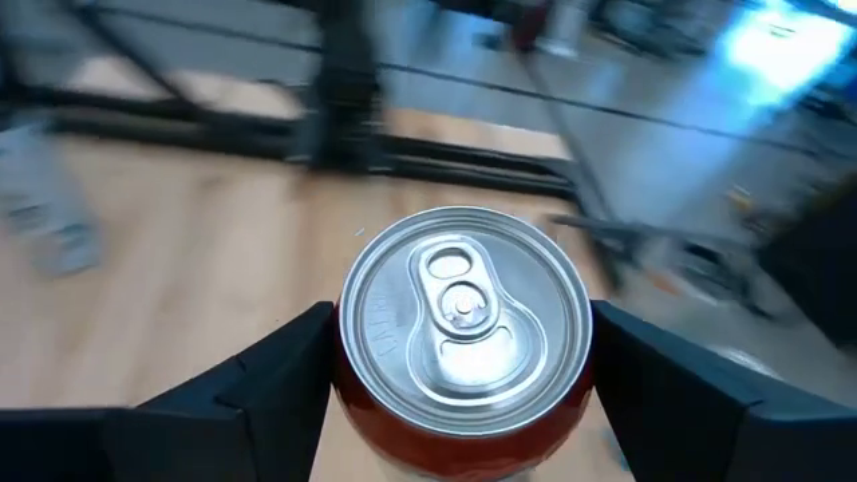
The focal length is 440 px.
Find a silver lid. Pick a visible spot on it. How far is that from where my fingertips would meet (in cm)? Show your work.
Where the fingertips would meet: pixel (468, 317), depth ≈ 10.9 cm
Silver lid: pixel (465, 316), depth ≈ 9.5 cm
Forward = object depth - fingertip depth = 9.5 - 10.9 = -1.4 cm
Right of the fingertips ≈ -0.2 cm
Down from the fingertips ≈ -0.2 cm
Straight-line distance = sqrt(forward^2 + right^2 + down^2) = sqrt((-1.4)^2 + (-0.2)^2 + (-0.2)^2) = 1.4 cm
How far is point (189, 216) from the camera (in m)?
0.486
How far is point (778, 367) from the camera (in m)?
1.737
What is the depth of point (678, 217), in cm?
229.7
